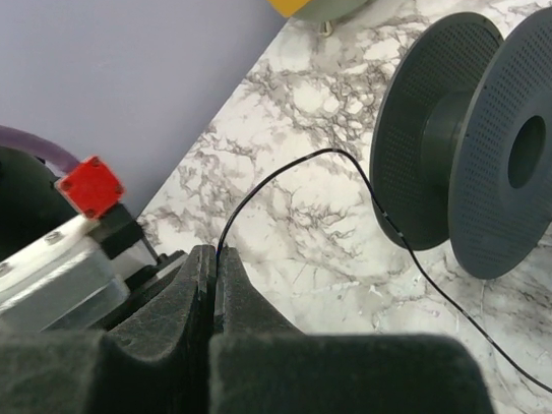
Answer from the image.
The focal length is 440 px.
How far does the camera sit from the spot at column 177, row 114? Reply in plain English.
The z-distance from the camera to the spot at column 177, row 114 is 834 mm.

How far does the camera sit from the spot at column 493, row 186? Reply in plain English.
The z-distance from the camera to the spot at column 493, row 186 is 315 mm.

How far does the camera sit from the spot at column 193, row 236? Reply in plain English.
The z-distance from the camera to the spot at column 193, row 236 is 697 mm.

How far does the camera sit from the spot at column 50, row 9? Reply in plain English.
The z-distance from the camera to the spot at column 50, row 9 is 651 mm.

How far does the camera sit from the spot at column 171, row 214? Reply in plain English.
The z-distance from the camera to the spot at column 171, row 214 is 762 mm.

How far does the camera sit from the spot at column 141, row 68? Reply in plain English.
The z-distance from the camera to the spot at column 141, row 68 is 763 mm.

